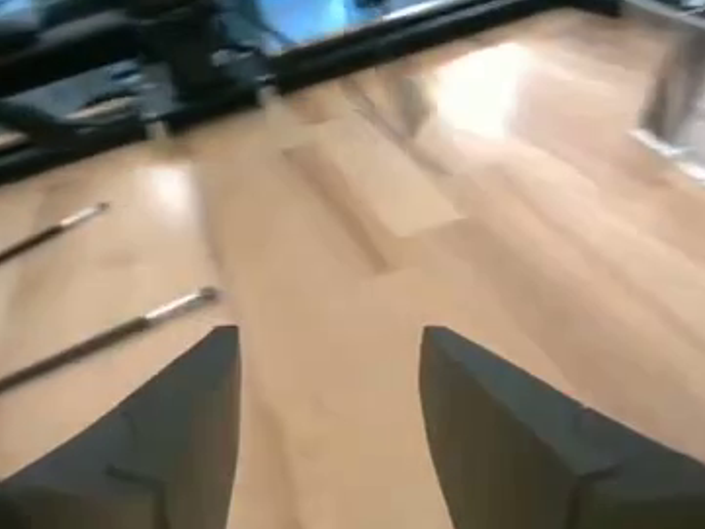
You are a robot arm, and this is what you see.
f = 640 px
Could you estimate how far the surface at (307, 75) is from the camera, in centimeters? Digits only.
60.2
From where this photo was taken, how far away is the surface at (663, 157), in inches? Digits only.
14.5
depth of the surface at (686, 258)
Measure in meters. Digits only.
0.295
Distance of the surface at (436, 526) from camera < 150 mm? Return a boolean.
False
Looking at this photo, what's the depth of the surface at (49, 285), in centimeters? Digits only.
38.2
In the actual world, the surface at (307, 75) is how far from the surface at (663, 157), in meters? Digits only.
0.339
